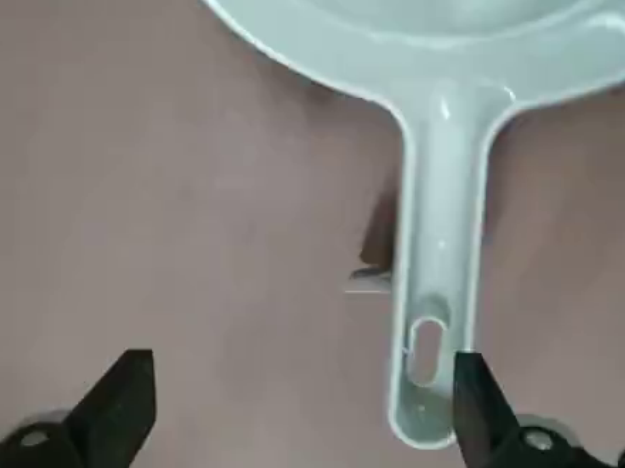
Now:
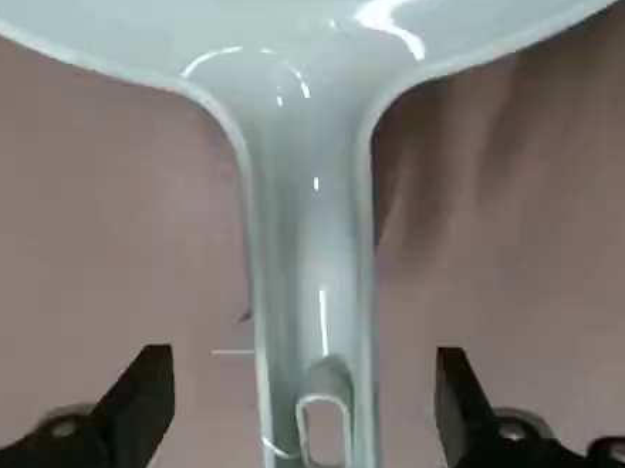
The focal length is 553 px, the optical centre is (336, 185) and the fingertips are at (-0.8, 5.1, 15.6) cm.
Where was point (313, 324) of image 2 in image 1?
[429, 268]
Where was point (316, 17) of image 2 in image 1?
[450, 67]
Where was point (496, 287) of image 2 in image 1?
[533, 265]
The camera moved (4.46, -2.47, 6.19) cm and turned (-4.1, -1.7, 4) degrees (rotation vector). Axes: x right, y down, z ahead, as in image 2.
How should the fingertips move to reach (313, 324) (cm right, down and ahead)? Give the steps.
In image 1: (429, 268)
Lens distortion: small
Without the rotation = (429, 268) rotated by (4.1, 1.7, -4) degrees = (449, 221)
Parallax in x = 449 - 313 = 136 px
Pixels from centre = 449 - 336 = 113 px
Depth = (focal length × move right - pixels from centre × move ahead) / parallax = (553 × 4.46 - 113 × 6.19) / 136 = (2466.38 - 699.47) / 136 = 1766.91 / 136 = 13.0 cm
Right of the camera = (x - centre x) × depth / focal length = (313 - 336) × 13.0 / 553 = -0.5 cm
Down from the camera = (y - centre y) × depth / focal length = (324 - 185) × 13.0 / 553 = 3.3 cm
From the fingertips = (right, down, depth) - fingertips = (-0.5, 3.3, 13.0) - (-0.8, 5.1, 15.6) = (0.3, -1.8, -2.6) cm
Is that point where the fingertips would close? no
